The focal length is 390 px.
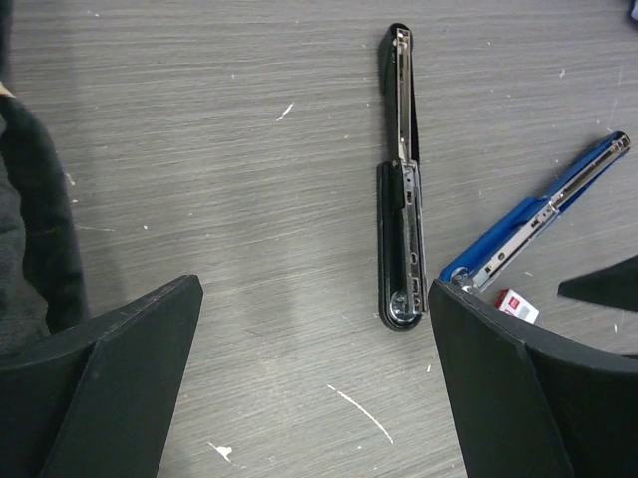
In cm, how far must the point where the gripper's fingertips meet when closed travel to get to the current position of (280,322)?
19.2

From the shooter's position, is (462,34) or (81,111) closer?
(81,111)

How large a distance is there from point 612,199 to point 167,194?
48.6cm

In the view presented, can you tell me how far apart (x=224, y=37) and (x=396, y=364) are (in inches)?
13.25

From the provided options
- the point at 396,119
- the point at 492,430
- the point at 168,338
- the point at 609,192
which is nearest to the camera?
the point at 492,430

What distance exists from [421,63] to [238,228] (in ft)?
0.85

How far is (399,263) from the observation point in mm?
350

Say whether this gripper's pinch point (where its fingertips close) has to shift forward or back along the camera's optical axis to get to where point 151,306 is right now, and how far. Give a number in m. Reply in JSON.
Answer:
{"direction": "back", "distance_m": 0.041}

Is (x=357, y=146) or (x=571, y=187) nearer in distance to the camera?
(x=357, y=146)

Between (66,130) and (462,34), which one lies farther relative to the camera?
(462,34)

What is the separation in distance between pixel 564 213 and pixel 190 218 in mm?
394

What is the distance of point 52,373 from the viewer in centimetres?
6.7

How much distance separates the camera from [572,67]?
0.47 meters

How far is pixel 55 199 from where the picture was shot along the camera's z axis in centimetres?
28.6

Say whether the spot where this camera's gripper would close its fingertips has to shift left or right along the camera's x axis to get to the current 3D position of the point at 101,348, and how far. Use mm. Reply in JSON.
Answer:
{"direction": "left", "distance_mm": 44}

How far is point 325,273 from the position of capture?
1.142 ft

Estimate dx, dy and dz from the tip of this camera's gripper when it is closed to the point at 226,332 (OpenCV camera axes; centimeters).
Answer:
(-7.3, 5.8, 16.9)

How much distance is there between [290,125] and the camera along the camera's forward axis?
359mm

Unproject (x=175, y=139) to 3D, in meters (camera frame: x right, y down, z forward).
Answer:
(-0.121, -0.085, 0.330)

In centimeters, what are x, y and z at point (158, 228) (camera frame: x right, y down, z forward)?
(-13.1, -1.0, 31.6)

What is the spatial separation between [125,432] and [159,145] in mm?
279

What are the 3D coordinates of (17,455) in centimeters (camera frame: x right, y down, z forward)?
(-4.9, 3.5, 6.3)

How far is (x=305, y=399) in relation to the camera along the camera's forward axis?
327 mm

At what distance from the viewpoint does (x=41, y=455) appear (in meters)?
0.07

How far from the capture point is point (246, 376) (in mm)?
318

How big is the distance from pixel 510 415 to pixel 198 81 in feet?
1.14

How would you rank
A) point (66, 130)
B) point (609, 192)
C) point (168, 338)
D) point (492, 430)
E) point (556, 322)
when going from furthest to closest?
point (609, 192) > point (556, 322) > point (66, 130) > point (168, 338) > point (492, 430)
